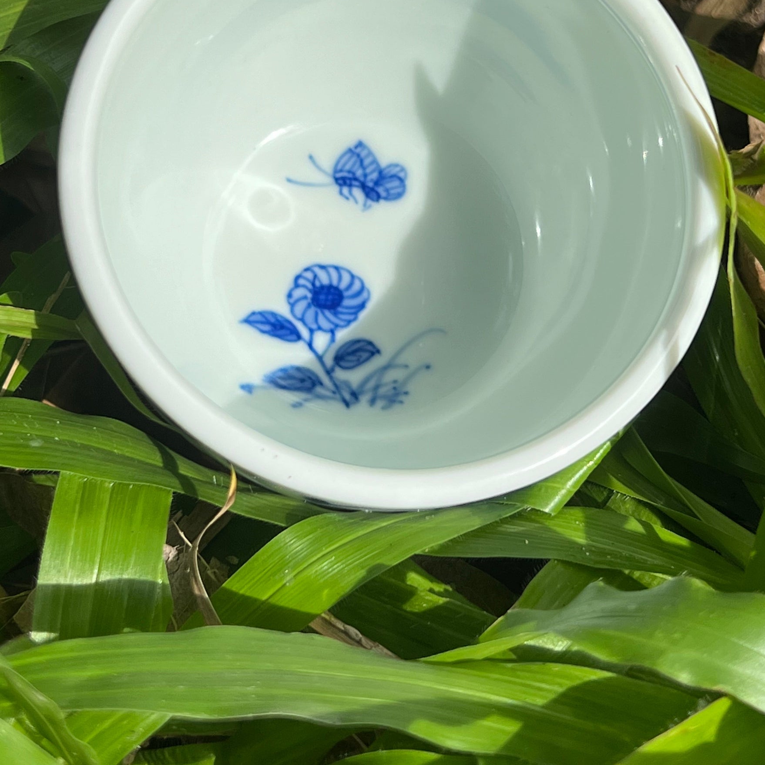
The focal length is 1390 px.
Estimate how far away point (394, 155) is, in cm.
18.8
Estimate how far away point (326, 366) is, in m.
0.177
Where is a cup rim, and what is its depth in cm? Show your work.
Location: (289, 458)
Endpoints: (86, 52), (691, 336)
Size in pixels = sqrt((691 - 86)**2 + (336 - 52)**2) = 668 px
True size ~ 6.7 cm
Depth = focal length * true size / size in pixels = 1390 * 6.7 / 668 = 13.9 cm
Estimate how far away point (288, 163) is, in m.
0.185
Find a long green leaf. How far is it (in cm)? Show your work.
Location: (334, 562)
Endpoints: (215, 607), (515, 506)
Size in pixels = sqrt((515 - 215)**2 + (607 - 506)**2) = 317 px
True size ~ 3.3 cm
Depth = focal length * true size / size in pixels = 1390 * 3.3 / 317 = 14.5 cm
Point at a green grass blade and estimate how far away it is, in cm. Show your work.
Location: (361, 693)
Endpoints: (11, 659), (678, 721)
Size in pixels = sqrt((678 - 11)**2 + (721 - 659)**2) = 670 px
True size ~ 6.4 cm
Depth = focal length * true size / size in pixels = 1390 * 6.4 / 670 = 13.3 cm
